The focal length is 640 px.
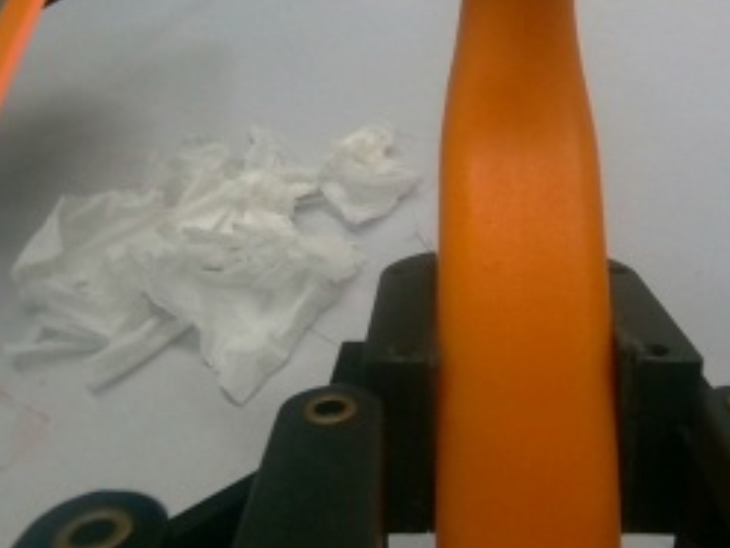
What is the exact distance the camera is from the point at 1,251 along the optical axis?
0.350m

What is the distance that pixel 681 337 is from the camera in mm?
77

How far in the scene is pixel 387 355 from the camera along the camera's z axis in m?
0.079

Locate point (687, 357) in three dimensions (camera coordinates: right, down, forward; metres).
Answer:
(0.038, 0.010, 0.072)

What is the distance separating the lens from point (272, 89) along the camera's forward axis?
0.389 metres

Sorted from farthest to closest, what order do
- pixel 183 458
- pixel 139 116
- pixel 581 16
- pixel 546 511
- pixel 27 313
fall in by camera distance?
pixel 139 116
pixel 581 16
pixel 27 313
pixel 183 458
pixel 546 511

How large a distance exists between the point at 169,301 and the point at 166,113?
0.621 feet

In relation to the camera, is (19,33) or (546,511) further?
(19,33)

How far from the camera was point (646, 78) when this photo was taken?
0.998 ft

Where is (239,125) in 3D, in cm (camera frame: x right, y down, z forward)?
(-6.9, -8.4, 37.2)

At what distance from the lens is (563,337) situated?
0.259 feet

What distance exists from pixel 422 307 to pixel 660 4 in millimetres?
341

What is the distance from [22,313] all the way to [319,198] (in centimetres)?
14.4

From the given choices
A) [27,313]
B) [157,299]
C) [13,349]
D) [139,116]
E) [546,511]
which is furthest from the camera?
[139,116]

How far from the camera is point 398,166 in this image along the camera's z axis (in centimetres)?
29.9

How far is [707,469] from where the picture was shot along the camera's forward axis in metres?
0.064

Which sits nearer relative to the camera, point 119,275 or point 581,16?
point 119,275

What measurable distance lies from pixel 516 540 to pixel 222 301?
19.6 centimetres

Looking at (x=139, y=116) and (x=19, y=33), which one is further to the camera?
(x=139, y=116)

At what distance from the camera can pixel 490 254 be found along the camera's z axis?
0.085 meters

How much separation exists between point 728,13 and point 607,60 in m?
0.075

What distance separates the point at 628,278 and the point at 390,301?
0.037 m

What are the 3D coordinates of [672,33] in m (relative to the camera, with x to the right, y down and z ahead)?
(0.165, -0.129, 0.323)
